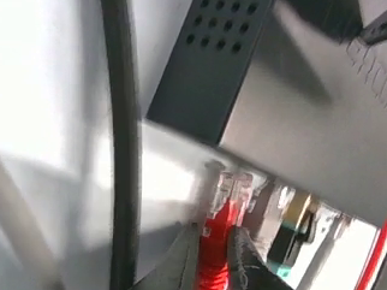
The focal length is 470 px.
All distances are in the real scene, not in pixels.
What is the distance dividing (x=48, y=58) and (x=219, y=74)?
0.040 metres

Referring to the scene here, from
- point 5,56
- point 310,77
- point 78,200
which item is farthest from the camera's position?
point 310,77

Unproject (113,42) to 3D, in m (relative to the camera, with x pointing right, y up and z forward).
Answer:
(-0.018, 0.022, 0.108)

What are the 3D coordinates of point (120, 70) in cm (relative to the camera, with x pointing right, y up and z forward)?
(-1.6, 1.7, 10.9)

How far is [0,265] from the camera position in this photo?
4.08 inches

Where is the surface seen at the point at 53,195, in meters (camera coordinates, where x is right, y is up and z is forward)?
(-0.033, -0.012, 0.111)

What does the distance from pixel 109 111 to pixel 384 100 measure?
12.0cm

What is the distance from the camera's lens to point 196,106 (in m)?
0.118

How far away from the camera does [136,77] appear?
0.114 meters

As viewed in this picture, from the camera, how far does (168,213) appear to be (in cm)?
14.5

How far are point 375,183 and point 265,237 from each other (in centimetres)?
7.7

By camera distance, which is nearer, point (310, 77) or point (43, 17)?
point (43, 17)

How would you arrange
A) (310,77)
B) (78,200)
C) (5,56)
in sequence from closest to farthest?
(5,56)
(78,200)
(310,77)

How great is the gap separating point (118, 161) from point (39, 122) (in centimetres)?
2.1

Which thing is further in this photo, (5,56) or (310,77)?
(310,77)

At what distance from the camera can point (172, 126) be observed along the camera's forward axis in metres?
0.121

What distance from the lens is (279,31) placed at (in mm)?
119

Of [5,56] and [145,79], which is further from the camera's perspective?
[145,79]

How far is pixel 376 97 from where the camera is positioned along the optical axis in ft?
0.595

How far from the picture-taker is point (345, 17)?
14.4 centimetres

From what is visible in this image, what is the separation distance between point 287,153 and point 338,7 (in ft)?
0.147

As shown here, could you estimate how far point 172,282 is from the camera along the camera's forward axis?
98mm

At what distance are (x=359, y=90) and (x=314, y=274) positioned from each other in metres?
0.096
